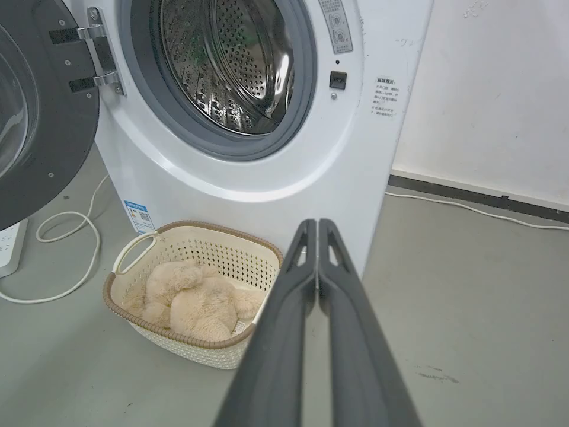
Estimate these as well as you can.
**Question:** Estimate the distance between the camera and the spot at pixel (488, 257). Measure in inches.
**Answer:** 30.0 in

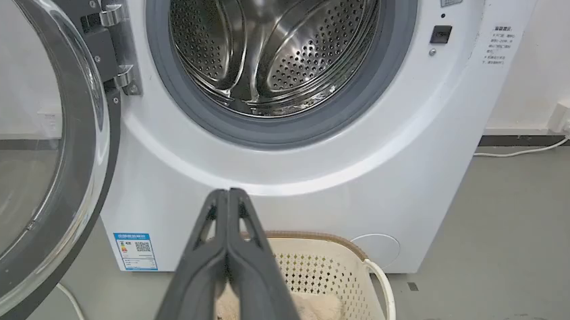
**Question:** Estimate the distance between the camera and the spot at pixel (123, 47). Measure in inches.
**Answer:** 16.2 in

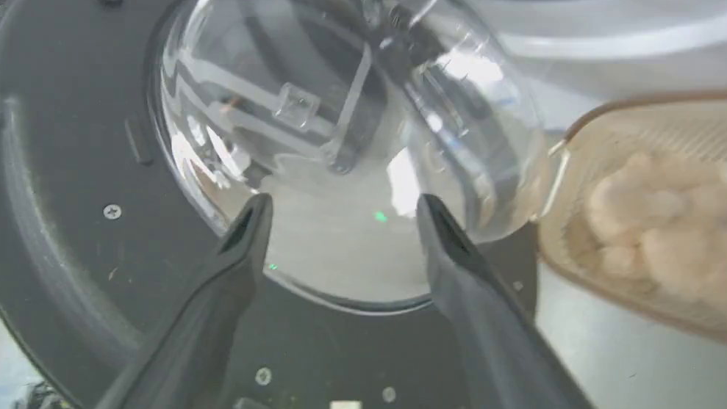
**Question:** Estimate the distance between the camera and the spot at pixel (589, 328). Measure in inches.
**Answer:** 21.5 in

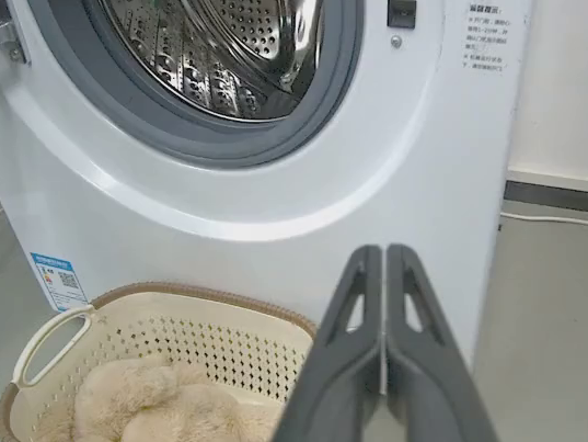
**Question:** Estimate the distance between the camera and the spot at pixel (154, 149). Measure in inches.
**Answer:** 23.7 in

